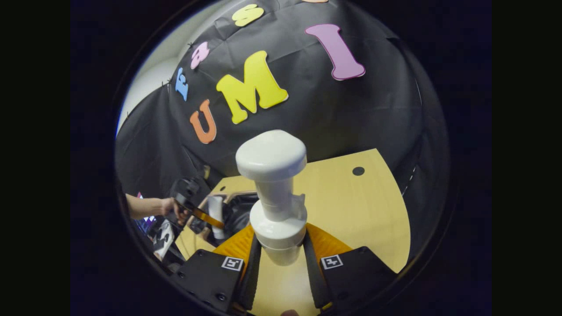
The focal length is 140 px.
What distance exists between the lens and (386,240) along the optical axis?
10.46 inches

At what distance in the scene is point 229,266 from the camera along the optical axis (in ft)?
0.21

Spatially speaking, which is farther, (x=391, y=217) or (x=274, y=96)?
(x=274, y=96)

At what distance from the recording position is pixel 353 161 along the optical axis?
60.8 cm

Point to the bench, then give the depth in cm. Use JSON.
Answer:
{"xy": [351, 206], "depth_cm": 42.9}

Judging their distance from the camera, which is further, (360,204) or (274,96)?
(274,96)

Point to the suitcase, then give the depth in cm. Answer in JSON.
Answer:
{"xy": [235, 209], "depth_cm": 59.6}

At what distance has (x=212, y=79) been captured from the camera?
1.900 ft

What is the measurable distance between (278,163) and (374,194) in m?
0.49

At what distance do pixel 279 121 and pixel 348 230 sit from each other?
0.61 m

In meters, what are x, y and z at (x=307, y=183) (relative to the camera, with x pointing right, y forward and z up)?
(0.120, 0.625, -0.060)

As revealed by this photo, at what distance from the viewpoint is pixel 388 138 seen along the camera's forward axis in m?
0.56

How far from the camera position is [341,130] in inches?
24.13

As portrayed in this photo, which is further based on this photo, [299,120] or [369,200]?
[299,120]

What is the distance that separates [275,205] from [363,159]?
64.1 cm

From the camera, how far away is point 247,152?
2.71 inches

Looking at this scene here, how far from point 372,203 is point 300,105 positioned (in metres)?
0.54

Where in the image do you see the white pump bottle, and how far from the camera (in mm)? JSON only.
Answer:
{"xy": [274, 193], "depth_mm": 75}

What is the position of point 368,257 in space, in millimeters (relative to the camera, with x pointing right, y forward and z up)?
(56, 62, -62)

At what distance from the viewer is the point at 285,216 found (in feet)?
0.30
